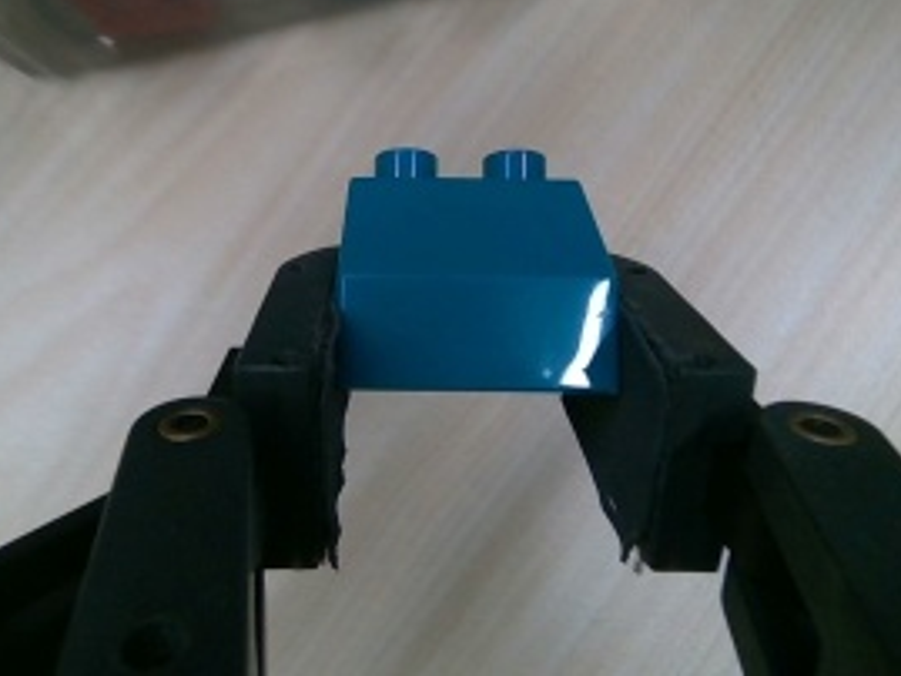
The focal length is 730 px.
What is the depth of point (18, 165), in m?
0.197
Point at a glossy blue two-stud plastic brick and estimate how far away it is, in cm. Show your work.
Pixel: (480, 299)
Edge pixels: (339, 271), (611, 271)
Apparent size = 611 − 339 = 272 px
Physical size ≈ 3.2 cm
Distance = focal length × physical size ÷ apparent size = 730 × 3.2 ÷ 272 = 8.6 cm
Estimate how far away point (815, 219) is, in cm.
17.5
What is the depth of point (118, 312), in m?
0.185
